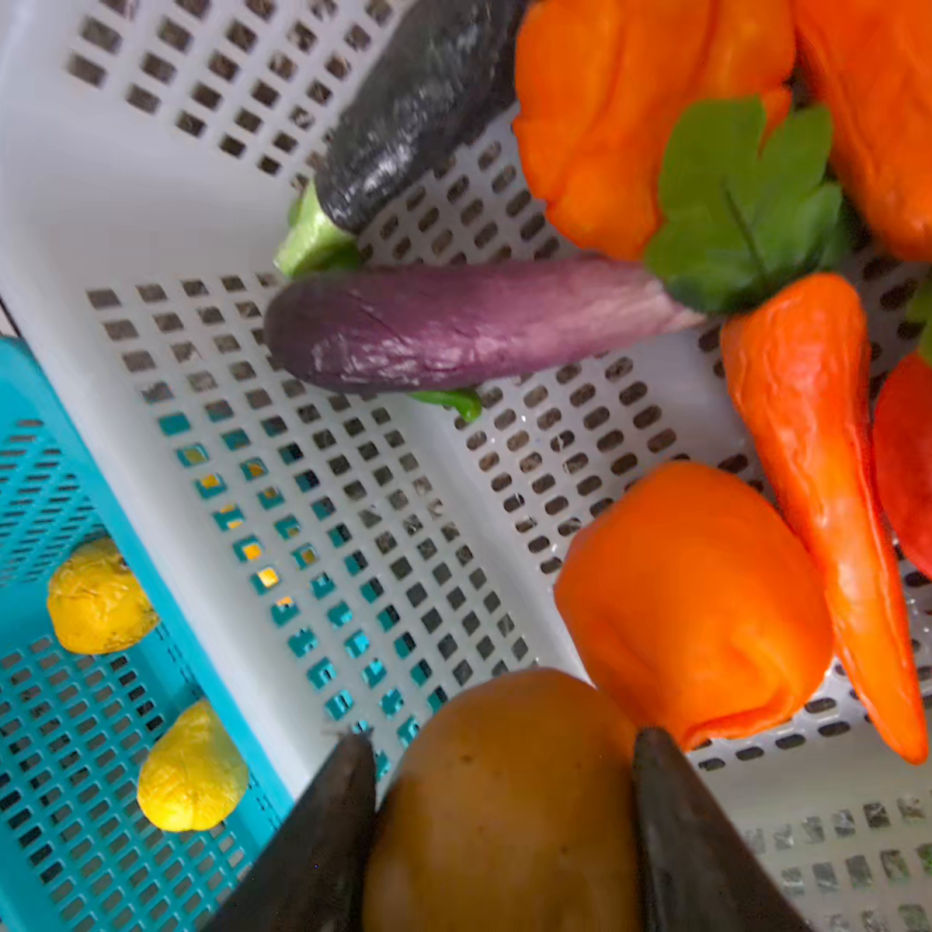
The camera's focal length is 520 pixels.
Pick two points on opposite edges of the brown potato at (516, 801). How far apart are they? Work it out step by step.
Physical size ≈ 3.7 cm
Edge pixels: (384, 801), (632, 801)
Size in pixels = 632 - 384 = 248 px
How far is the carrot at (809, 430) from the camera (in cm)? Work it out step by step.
Physical size ≈ 10.2 cm
Edge pixels: (785, 289), (853, 685)
Size in pixels = sqrt((853 - 785)^2 + (685 - 289)^2) = 402 px
Depth = focal length * physical size / size in pixels = 520 * 10.2 / 402 = 13.2 cm
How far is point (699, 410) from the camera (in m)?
0.18
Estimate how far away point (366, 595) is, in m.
0.17
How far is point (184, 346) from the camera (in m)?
0.17
